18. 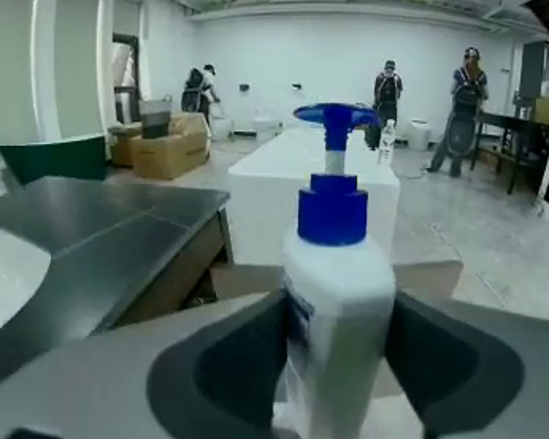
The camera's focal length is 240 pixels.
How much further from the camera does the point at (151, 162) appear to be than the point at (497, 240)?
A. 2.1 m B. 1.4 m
B.
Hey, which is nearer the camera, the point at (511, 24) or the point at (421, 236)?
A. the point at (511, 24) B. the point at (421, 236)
B.
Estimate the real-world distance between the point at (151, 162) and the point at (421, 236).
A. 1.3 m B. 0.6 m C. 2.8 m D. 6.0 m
C.
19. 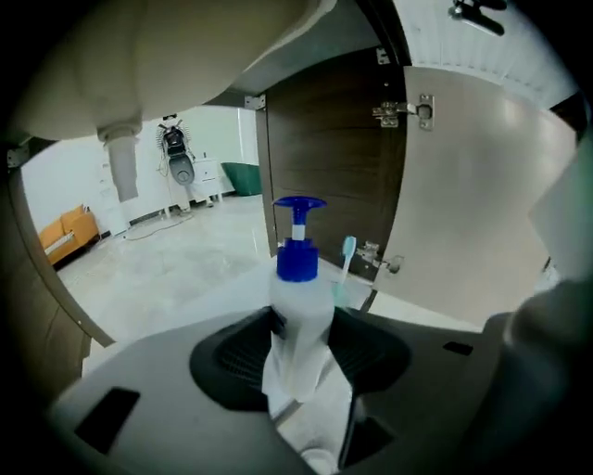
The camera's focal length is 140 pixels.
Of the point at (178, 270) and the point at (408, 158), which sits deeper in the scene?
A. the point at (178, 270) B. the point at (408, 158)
A.
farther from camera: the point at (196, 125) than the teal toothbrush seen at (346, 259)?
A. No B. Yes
B.
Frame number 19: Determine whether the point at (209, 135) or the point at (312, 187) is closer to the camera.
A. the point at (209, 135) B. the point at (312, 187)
B.
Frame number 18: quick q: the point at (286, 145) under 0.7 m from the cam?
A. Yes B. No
B.
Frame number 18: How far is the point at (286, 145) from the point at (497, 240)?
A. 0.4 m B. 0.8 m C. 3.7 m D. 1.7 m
D.
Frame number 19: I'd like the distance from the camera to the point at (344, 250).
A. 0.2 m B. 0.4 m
A.
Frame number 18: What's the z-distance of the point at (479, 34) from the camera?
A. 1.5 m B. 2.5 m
B.
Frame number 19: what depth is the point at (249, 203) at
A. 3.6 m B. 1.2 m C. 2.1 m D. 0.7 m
C.
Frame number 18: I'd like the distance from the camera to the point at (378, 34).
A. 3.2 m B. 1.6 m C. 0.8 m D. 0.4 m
A.
